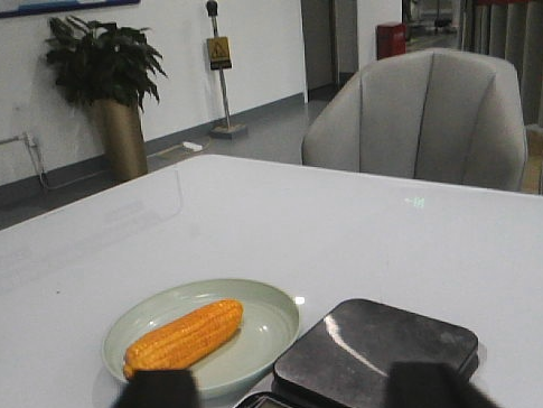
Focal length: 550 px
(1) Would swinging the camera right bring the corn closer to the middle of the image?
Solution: no
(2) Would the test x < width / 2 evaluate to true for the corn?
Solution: yes
